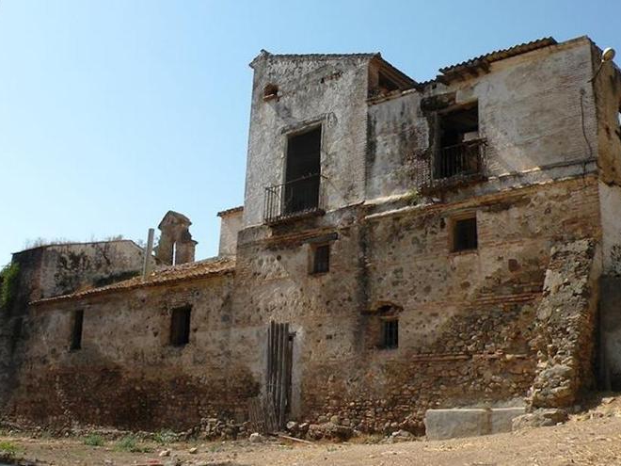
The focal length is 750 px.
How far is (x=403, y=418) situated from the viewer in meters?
15.7

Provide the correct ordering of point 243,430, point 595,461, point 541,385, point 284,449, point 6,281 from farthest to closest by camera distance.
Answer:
point 6,281 → point 243,430 → point 284,449 → point 541,385 → point 595,461

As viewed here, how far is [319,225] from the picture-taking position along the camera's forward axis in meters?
18.8

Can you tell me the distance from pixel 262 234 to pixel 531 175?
7688mm

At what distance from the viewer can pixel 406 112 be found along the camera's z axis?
1783cm

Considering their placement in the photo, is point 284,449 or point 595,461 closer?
point 595,461

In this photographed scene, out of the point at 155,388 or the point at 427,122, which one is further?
the point at 155,388

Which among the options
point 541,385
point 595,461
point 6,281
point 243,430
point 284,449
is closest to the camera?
point 595,461

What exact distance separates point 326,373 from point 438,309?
10.9 feet

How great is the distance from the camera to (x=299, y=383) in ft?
58.9

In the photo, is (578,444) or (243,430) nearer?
(578,444)

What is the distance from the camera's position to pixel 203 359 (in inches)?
798

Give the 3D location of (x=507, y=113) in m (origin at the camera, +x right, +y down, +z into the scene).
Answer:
(4.27, -2.59, 16.07)

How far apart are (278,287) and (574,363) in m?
8.34

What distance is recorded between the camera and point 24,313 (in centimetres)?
2694

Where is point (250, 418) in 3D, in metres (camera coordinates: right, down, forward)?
(-1.46, 4.55, 18.52)

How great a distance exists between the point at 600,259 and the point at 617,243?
93 cm

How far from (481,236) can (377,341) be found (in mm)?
3366

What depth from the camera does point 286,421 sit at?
58.7 feet

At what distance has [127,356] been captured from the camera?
2243 centimetres

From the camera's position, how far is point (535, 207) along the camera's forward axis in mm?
14972

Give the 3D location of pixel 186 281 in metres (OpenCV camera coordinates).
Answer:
(-3.50, 1.36, 21.49)

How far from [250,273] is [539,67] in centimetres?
899
